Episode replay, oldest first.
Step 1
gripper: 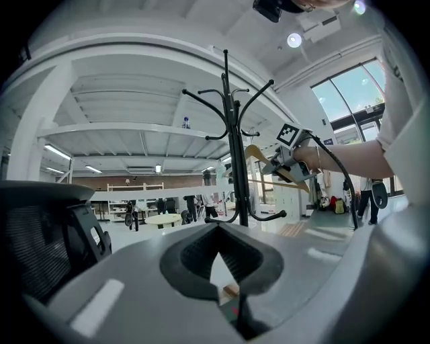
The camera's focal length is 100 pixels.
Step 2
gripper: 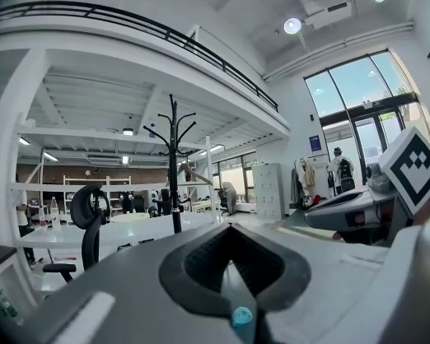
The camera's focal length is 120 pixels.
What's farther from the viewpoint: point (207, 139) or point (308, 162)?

Point (308, 162).

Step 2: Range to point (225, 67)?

2.03 metres.

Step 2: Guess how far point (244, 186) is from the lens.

5.11 metres.

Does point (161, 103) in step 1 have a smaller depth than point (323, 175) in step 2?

Yes.

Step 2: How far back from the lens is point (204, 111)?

2.41 metres.

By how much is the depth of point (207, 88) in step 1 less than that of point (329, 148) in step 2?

1.73 metres.

